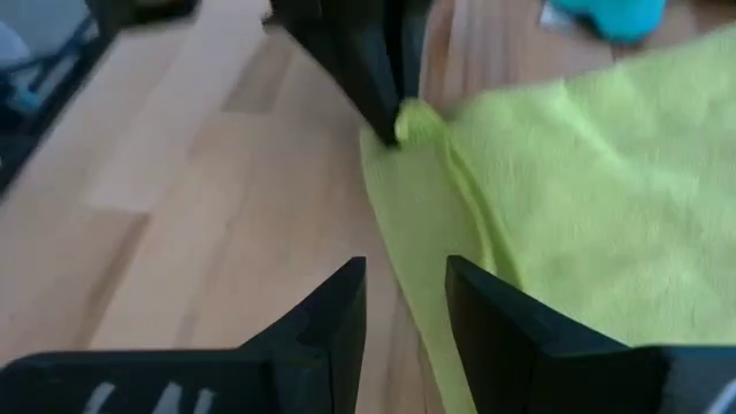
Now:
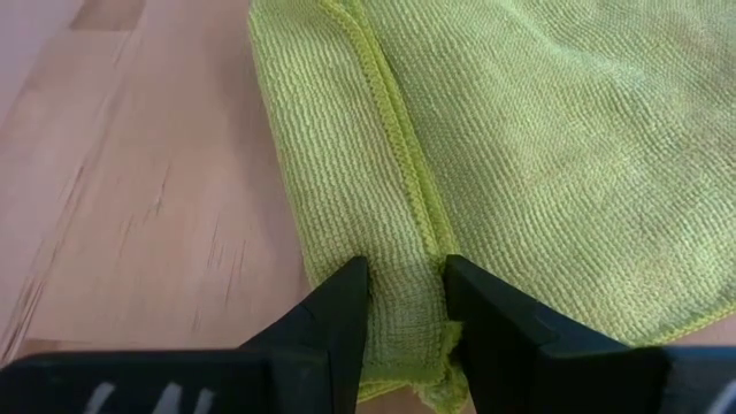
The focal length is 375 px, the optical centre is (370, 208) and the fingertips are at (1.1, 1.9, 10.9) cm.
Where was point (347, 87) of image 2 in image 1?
[437, 199]
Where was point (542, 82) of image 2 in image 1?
[602, 194]
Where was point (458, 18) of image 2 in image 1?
[532, 140]
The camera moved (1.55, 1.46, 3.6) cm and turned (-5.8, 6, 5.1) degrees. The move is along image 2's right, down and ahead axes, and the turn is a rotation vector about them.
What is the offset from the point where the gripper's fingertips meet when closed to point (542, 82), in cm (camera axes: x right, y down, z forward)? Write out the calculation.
In image 1: (602, 194)
Lens distortion: small
Corrected for the turn = (602, 194) rotated by (5.8, -6, -5.1) degrees = (549, 140)
Shift in y = 140 - 82 = 58 px
Pixels from centre = 140 - 208 = -68 px
Depth = (focal length * move down - pixels from centre * move ahead) / shift = (375 * 1.46 - (-68) * 3.6) / 58 = (547.5 - (-244.8)) / 58 = 792.3 / 58 = 13.7 cm
Right of the camera = (x - centre x) * depth / focal length = (542 - 370) * 13.7 / 375 = 6.3 cm
Down from the camera = (y - centre y) * depth / focal length = (82 - 208) * 13.7 / 375 = -4.6 cm
Offset = (right, down, depth) - fingertips = (6.3, -4.6, 13.7) - (1.1, 1.9, 10.9) = (5.2, -6.5, 2.8) cm
Between the fingers? no
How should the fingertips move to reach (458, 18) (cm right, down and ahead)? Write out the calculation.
In image 1: (532, 140)
Lens distortion: small
Corrected for the turn = (532, 140) rotated by (5.8, -6, -5.1) degrees = (483, 91)
Shift in y = 91 - 18 = 73 px
Pixels from centre = 91 - 208 = -117 px
Depth = (focal length * move down - pixels from centre * move ahead) / shift = (375 * 1.46 - (-117) * 3.6) / 73 = (547.5 - (-421.2)) / 73 = 968.7 / 73 = 13.3 cm
Right of the camera = (x - centre x) * depth / focal length = (458 - 370) * 13.3 / 375 = 3.1 cm
Down from the camera = (y - centre y) * depth / focal length = (18 - 208) * 13.3 / 375 = -6.7 cm
Offset = (right, down, depth) - fingertips = (3.1, -6.7, 13.3) - (1.1, 1.9, 10.9) = (2.0, -8.6, 2.4) cm
Between the fingers? no
